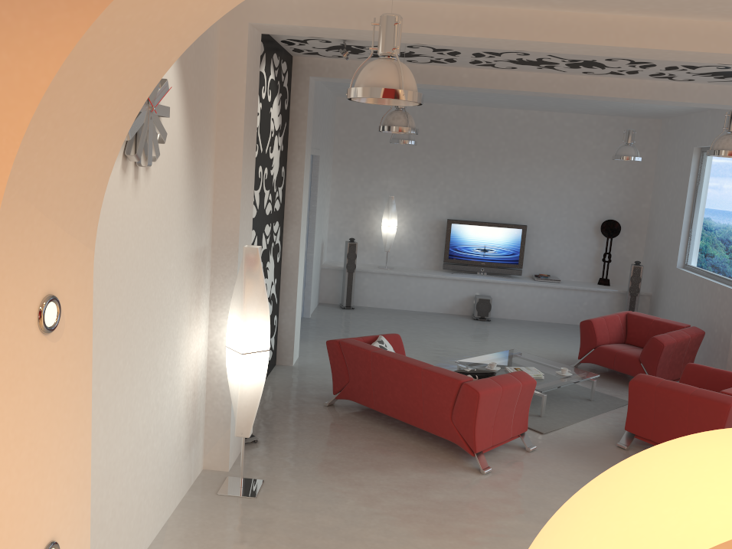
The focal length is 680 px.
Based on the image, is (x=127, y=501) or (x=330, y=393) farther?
(x=330, y=393)

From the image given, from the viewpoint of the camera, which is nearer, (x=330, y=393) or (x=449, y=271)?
(x=330, y=393)

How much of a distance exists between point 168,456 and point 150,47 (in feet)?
10.8

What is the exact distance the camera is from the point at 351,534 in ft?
14.6

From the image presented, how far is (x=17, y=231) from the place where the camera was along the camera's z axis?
1.58 metres

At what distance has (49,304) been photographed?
1.77 metres

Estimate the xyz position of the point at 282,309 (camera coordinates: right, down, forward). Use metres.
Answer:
(-0.96, 0.41, 7.87)

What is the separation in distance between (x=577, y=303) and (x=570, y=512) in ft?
32.2

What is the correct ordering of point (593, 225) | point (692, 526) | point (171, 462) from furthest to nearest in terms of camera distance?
point (593, 225)
point (171, 462)
point (692, 526)

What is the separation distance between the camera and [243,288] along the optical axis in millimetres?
4627

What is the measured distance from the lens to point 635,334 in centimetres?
866

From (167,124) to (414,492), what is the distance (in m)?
3.15

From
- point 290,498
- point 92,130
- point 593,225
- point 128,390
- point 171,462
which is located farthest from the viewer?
point 593,225

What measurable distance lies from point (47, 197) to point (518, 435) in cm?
514

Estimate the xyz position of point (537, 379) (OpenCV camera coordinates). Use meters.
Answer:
(1.81, 1.11, 7.16)

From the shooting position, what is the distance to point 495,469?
18.3 ft

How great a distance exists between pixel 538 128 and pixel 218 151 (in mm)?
7934

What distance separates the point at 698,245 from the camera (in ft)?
32.2

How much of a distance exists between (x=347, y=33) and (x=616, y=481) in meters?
3.78

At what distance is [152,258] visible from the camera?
151 inches

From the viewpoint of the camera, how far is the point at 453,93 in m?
9.86

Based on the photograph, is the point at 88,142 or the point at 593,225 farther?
the point at 593,225

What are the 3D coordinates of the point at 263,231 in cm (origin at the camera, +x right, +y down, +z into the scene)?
(-101, -42, 665)
